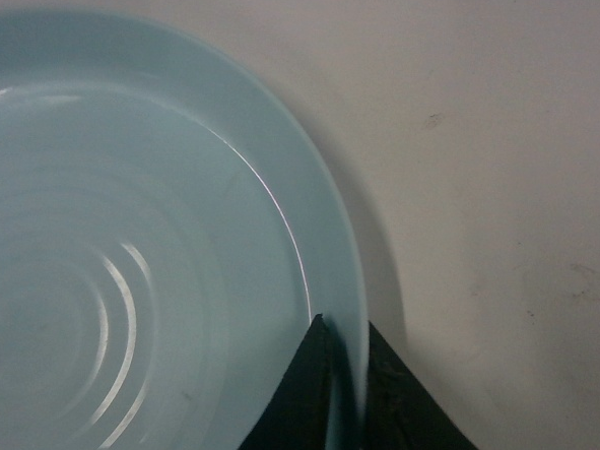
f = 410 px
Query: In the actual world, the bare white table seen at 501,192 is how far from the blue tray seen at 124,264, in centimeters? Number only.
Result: 10.2
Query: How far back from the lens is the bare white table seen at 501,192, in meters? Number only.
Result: 0.109
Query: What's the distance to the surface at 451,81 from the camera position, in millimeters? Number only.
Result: 119
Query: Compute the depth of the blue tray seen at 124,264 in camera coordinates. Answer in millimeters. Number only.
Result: 108
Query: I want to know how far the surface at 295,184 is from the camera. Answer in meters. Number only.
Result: 0.108
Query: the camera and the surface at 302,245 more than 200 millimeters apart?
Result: no
